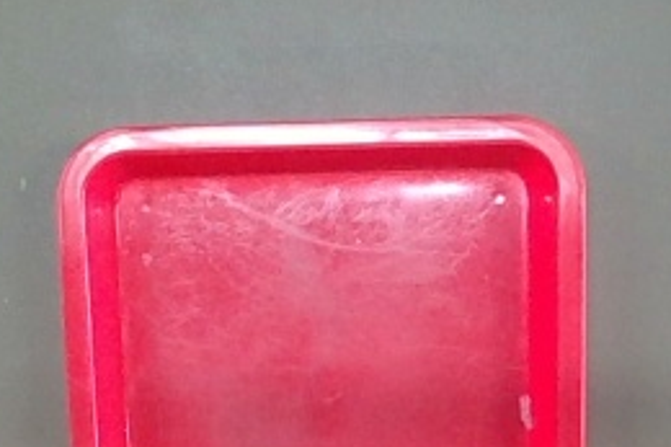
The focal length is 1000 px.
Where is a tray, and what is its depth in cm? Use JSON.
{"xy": [323, 319], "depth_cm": 53.8}
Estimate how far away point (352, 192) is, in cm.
52.9
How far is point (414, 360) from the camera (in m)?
0.54
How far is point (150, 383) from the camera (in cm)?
54.5
